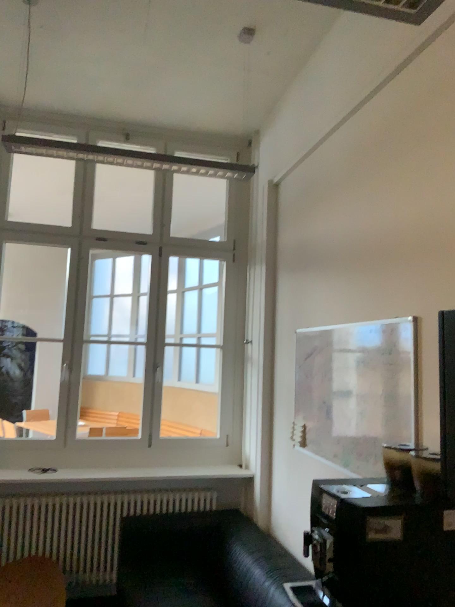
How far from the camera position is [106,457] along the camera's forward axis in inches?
146

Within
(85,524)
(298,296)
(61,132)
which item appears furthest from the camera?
(61,132)

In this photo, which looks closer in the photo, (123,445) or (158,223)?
(123,445)

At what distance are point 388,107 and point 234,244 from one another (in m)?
2.13

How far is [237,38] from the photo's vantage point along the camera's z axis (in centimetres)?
287

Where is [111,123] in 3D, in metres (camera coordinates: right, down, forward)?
(-0.90, -1.35, 3.93)

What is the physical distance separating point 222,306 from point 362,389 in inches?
84.2

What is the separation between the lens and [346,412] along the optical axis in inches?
93.1

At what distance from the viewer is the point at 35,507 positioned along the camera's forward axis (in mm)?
3480

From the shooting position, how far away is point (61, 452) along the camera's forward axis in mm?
3635

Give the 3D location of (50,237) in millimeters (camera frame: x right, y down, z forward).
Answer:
(-1349, -456, 3850)

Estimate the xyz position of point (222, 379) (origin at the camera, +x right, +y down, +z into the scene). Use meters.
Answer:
(-0.03, 0.68, 4.17)

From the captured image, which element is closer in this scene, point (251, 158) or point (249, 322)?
point (249, 322)

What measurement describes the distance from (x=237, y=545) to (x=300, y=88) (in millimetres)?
2821

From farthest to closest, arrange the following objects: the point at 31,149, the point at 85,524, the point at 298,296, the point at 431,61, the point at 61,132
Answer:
1. the point at 61,132
2. the point at 85,524
3. the point at 298,296
4. the point at 31,149
5. the point at 431,61

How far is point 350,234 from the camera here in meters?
2.46

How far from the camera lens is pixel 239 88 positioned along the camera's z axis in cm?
338

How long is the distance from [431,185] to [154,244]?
2541 mm

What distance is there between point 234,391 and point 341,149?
2.18 m

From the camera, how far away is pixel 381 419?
2.07 metres

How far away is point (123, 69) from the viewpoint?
10.5 feet

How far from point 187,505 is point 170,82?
9.82ft

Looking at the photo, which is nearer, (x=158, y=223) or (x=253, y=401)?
(x=253, y=401)
